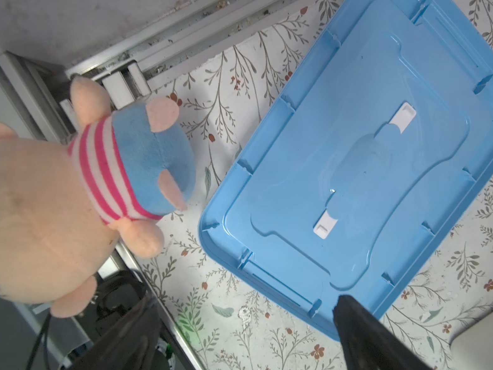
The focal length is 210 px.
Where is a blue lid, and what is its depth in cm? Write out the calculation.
Position in the image: (342, 173)
Opposite edges: (281, 93), (457, 220)
Size in the image = sqrt((457 - 281)^2 + (220 - 93)^2) = 217 px
Physical size ≈ 24.8 cm
Distance = focal length * physical size / size in the image = 210 * 24.8 / 217 = 24.0 cm
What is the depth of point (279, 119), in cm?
21.7
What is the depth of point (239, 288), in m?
0.25
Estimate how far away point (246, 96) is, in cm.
21.6
